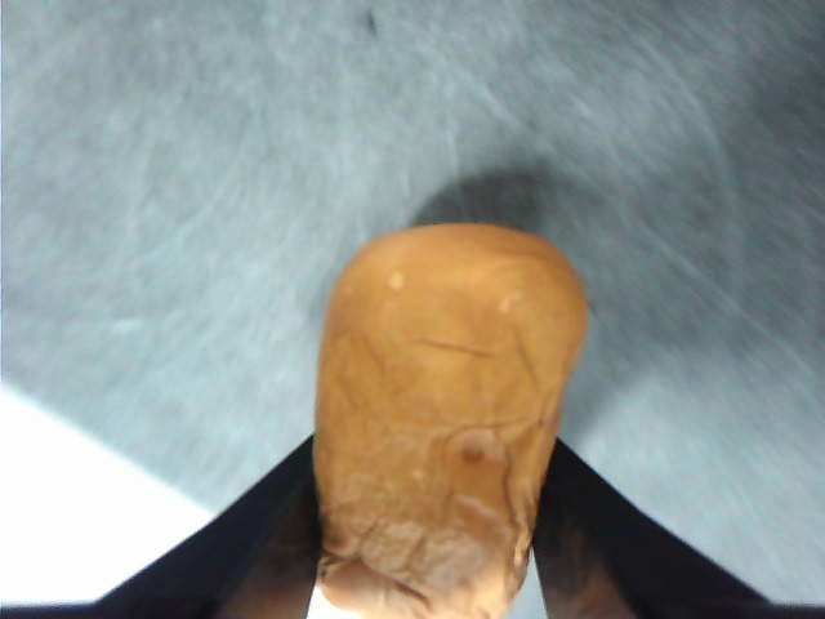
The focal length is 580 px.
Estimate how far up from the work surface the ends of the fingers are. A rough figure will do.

0.03 m

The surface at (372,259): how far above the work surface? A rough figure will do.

0.04 m

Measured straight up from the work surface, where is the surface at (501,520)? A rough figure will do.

0.06 m

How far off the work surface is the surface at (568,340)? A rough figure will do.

0.05 m

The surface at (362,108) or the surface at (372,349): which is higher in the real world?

the surface at (372,349)

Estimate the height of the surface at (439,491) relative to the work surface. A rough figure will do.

0.06 m

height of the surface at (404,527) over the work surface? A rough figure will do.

0.06 m

